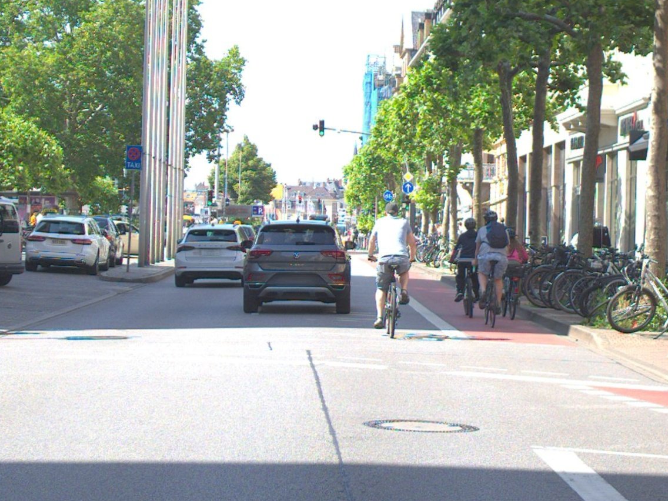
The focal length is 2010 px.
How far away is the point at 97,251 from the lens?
5123cm

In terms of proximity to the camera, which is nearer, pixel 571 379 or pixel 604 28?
pixel 571 379

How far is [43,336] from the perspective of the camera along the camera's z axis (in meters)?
26.1

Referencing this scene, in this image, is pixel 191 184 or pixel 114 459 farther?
pixel 191 184

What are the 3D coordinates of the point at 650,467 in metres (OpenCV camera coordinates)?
(2.05, 1.40, 13.09)

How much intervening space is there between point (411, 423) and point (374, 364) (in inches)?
236

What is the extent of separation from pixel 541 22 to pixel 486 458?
2878 cm

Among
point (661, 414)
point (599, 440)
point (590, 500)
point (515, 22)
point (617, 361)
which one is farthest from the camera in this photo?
point (515, 22)

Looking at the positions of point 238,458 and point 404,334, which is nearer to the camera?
point 238,458

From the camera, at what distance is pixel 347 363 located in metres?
20.9

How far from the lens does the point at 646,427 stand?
1566 centimetres

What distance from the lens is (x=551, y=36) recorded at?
138 ft

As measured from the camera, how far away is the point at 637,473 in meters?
12.7

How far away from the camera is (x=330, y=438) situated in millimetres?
13984

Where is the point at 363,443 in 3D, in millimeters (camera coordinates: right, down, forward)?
(202, 1307, 13781)

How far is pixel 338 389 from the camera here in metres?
17.6

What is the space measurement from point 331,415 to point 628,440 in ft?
7.73

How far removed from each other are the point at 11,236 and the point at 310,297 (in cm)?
994

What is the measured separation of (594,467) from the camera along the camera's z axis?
13.0m

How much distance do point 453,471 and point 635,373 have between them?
9.46 metres

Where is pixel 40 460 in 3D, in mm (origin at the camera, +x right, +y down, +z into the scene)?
(-1845, 1310, 12643)

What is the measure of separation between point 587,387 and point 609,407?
2.22m

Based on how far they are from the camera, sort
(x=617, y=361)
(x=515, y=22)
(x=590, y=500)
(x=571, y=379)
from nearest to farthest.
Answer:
(x=590, y=500) < (x=571, y=379) < (x=617, y=361) < (x=515, y=22)
